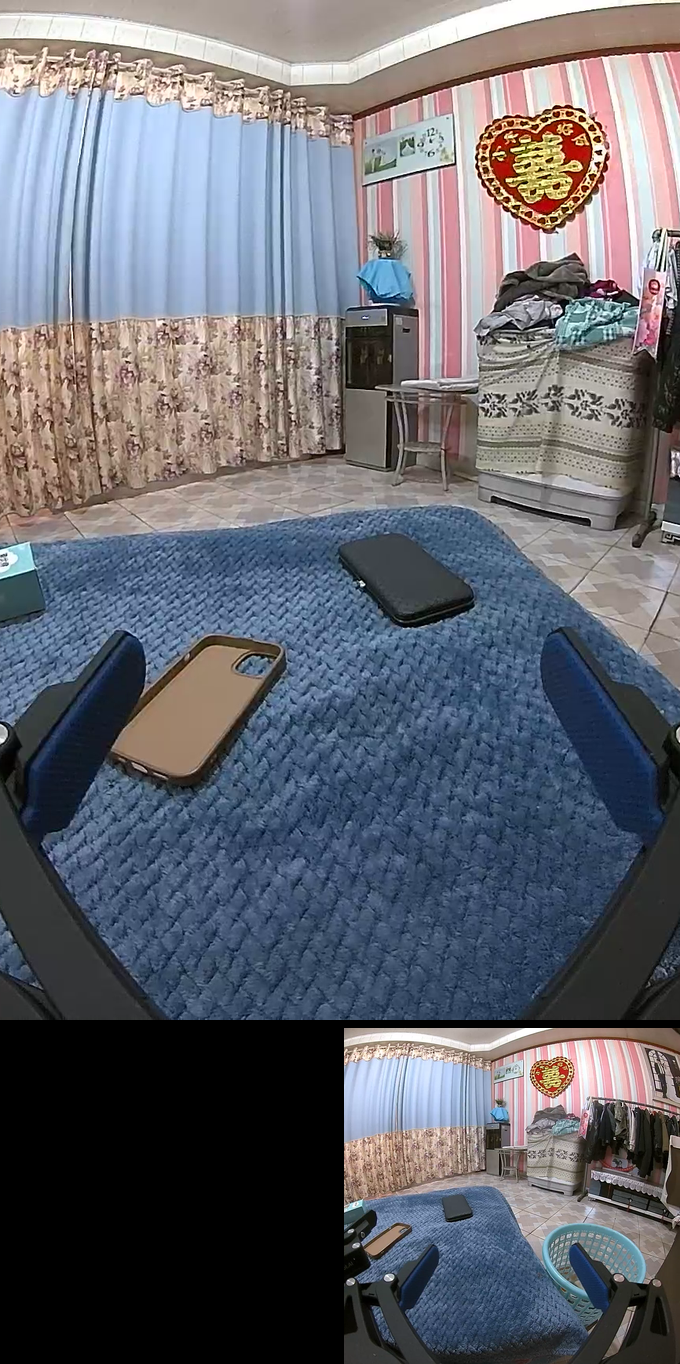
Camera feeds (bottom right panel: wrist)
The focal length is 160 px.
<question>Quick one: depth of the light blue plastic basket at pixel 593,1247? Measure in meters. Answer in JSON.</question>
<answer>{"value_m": 0.40}</answer>
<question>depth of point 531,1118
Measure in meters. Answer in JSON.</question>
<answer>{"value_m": 2.62}</answer>
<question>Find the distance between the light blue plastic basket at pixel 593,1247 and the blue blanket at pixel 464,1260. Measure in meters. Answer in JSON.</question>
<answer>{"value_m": 0.35}</answer>
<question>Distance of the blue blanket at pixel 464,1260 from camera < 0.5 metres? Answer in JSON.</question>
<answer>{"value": true}</answer>
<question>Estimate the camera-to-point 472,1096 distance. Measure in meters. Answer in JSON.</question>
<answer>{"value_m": 2.63}</answer>
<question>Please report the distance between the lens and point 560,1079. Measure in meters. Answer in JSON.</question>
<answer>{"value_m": 2.02}</answer>
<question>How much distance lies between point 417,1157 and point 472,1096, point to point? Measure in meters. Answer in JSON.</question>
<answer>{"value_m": 1.60}</answer>
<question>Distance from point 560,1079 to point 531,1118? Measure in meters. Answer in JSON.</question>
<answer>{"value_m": 0.92}</answer>
